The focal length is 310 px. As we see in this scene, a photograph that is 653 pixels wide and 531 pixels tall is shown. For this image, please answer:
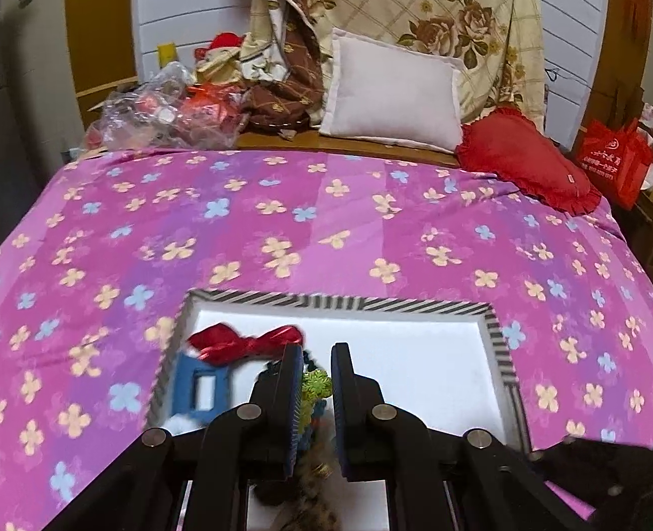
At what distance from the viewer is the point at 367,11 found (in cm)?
67.7

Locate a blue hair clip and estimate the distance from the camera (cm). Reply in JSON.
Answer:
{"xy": [200, 388], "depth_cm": 25.2}

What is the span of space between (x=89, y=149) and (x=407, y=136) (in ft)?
2.91

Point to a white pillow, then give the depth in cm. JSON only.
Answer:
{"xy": [394, 91], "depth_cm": 73.9}

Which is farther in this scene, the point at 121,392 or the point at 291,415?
the point at 121,392

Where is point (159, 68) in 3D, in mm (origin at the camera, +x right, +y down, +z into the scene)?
(-583, -703, 814)

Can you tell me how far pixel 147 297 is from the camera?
1.066 feet

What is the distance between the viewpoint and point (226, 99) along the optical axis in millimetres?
711

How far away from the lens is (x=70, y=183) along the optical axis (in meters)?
0.46

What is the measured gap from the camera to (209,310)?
1.030ft

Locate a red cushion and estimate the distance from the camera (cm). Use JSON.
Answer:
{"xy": [527, 159], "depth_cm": 61.4}

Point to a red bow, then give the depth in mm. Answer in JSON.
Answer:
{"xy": [249, 346], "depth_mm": 260}

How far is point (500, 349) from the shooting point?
27.5 centimetres

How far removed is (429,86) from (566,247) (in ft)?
1.91

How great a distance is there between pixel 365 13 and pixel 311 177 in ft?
2.04

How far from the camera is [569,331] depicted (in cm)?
32.7

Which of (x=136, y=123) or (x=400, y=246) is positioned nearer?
(x=400, y=246)

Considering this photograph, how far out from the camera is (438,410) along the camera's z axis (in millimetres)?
256

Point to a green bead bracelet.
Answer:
(316, 384)

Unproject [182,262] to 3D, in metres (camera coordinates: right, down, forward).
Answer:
(-0.187, -0.004, 0.371)

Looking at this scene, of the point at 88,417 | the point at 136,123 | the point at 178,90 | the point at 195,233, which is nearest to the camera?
the point at 88,417

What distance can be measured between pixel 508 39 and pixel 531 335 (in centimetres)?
87.5
